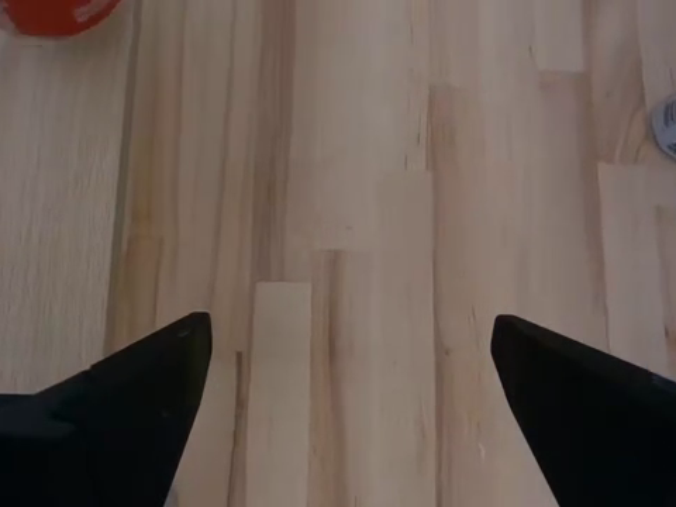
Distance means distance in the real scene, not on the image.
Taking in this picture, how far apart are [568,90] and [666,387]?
384 millimetres

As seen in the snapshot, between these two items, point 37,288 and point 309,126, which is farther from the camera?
point 309,126

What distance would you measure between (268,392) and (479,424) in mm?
158

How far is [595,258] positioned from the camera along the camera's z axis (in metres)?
0.371

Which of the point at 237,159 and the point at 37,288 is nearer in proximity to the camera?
the point at 37,288

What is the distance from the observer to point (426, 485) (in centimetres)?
32.9

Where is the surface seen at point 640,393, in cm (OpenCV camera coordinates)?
(4.5, 2.1, 6.9)

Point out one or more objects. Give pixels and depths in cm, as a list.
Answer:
- shelf (347, 380): 33.4 cm

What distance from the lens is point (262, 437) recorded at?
0.321 metres

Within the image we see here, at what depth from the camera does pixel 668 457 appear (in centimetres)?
6.4

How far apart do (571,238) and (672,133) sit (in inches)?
4.53

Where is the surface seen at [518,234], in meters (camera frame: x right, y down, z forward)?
(0.142, -0.015, 0.366)

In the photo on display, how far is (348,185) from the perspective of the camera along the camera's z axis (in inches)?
14.05

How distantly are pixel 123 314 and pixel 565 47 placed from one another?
1.379 feet

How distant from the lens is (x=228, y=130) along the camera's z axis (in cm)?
35.3

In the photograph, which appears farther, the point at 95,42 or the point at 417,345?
the point at 417,345

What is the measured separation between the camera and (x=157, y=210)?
1.106 feet

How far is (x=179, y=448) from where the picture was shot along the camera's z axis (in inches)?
3.35
